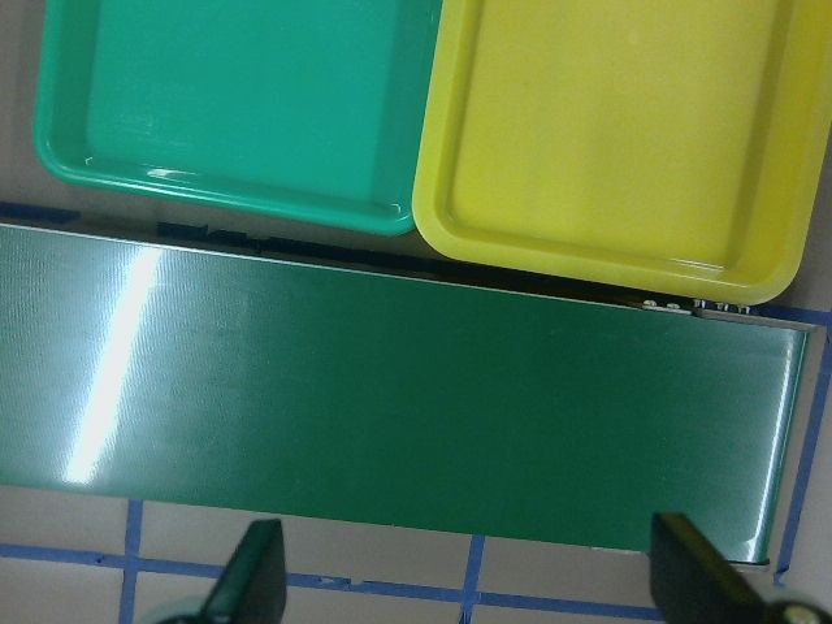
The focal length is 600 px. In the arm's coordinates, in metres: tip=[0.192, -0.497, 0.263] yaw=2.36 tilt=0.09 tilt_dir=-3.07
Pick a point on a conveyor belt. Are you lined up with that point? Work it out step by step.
Conveyor belt: at (391, 390)
Spot straight below the gripper: (421, 394)
Error right in the picture ≈ -0.017 m
Error up in the picture ≈ 0.003 m
Picture right, in the arm's axes = (cos(yaw), sin(yaw)) = (cos(2.36), sin(2.36)) = (-0.710, 0.704)
Picture up, in the arm's axes = (-sin(yaw), cos(yaw)) = (-0.704, -0.710)
Move = error right · picture right + error up · picture up = -0.017 · (-0.710, 0.704) + 0.003 · (-0.704, -0.710) = (0.010, -0.014) m
New position = tip + move = (0.192, -0.497) + (0.010, -0.014) = (0.202, -0.511) m
Length of the move = √(0.010² + (-0.014)²) = 0.017 m
Lined up (within 0.02 m)? 0.017 < 0.02, so yes
